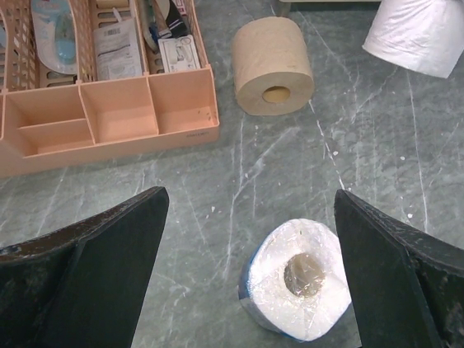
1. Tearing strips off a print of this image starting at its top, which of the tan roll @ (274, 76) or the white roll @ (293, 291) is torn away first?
the tan roll
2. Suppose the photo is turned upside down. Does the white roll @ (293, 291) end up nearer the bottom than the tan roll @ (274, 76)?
no
